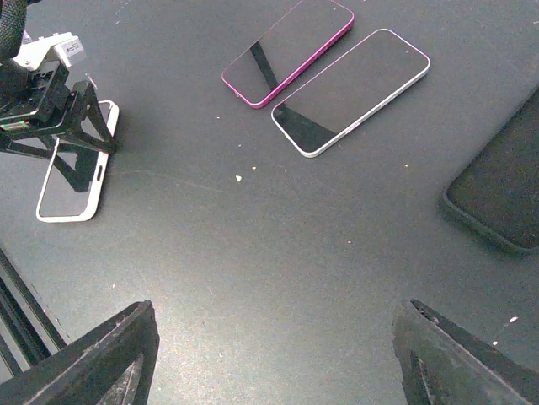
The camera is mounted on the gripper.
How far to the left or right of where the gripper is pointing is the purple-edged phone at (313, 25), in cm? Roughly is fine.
Right by 4 cm.
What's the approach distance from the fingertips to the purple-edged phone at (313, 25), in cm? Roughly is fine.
33 cm.
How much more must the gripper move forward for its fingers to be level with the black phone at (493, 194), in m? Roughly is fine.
0.16 m.
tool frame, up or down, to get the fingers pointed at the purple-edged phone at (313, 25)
Up.
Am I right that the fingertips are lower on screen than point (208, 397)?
No.
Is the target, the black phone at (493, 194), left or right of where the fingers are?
Right.
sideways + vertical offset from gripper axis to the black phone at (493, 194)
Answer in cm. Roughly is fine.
Right by 17 cm and down by 3 cm.
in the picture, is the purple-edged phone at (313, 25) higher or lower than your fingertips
Higher.
